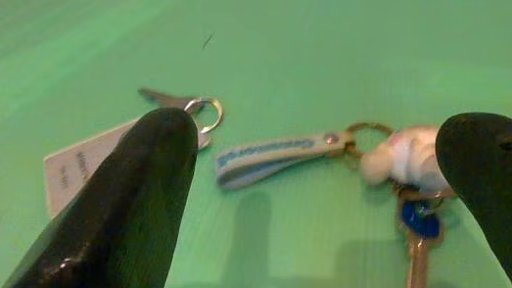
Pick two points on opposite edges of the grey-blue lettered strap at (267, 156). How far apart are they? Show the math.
Real size ≈ 6.1 cm
Edge pixels: (216, 174), (342, 132)
Size in the image = sqrt((342 - 216)^2 + (174 - 132)^2) = 133 px
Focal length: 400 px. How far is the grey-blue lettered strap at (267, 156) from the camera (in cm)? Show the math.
Distance from the camera = focal length * real size / size in the image = 400 * 6.1 / 133 = 18.3 cm
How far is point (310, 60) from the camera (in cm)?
25.1
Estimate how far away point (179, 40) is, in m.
0.298
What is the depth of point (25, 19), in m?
0.390
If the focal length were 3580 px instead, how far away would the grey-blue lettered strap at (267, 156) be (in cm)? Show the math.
Distance from the camera = focal length * real size / size in the image = 3580 * 6.1 / 133 = 164.2 cm
